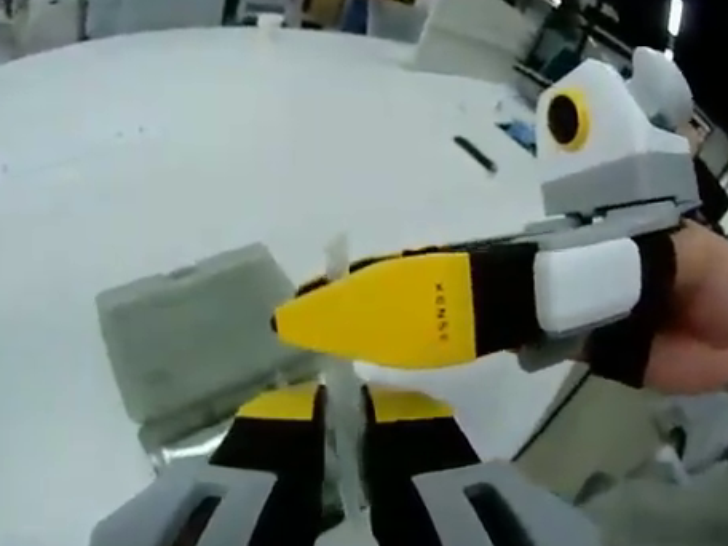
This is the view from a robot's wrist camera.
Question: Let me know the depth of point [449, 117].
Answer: 76.0 cm or so.

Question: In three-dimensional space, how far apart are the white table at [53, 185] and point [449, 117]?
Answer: 82.0 cm or so.

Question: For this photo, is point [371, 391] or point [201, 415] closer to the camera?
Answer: Should be point [371, 391].

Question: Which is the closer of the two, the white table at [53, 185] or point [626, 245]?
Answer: Point [626, 245] is closest.

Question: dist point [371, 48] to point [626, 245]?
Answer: Roughly 119.3 cm.

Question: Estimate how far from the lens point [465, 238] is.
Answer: 46.5 cm.

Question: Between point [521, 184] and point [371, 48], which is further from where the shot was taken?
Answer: Looks like point [371, 48].

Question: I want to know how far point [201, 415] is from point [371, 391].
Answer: Around 17.1 cm, point to point.

